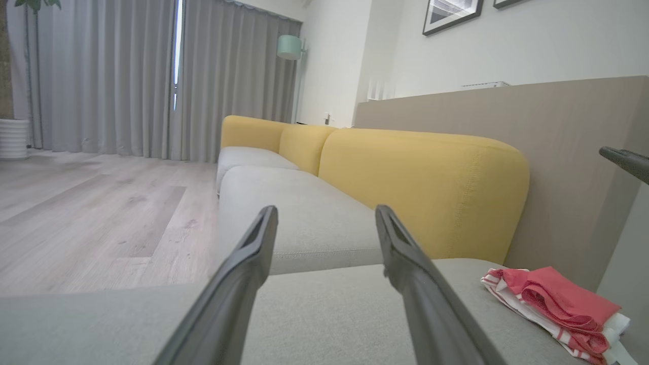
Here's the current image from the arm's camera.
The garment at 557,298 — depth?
~13.3 inches
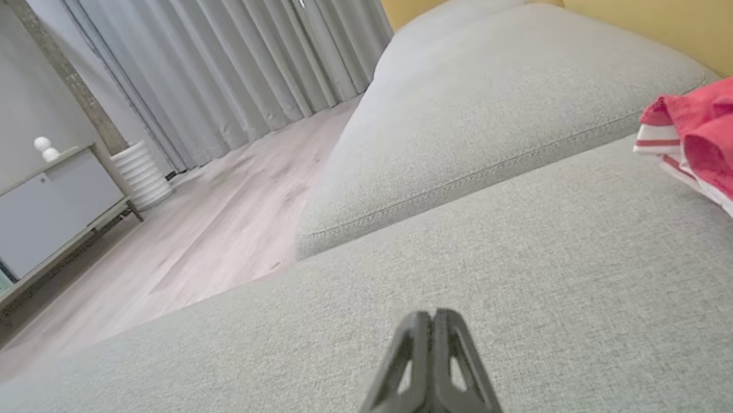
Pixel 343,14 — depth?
~141.0 inches
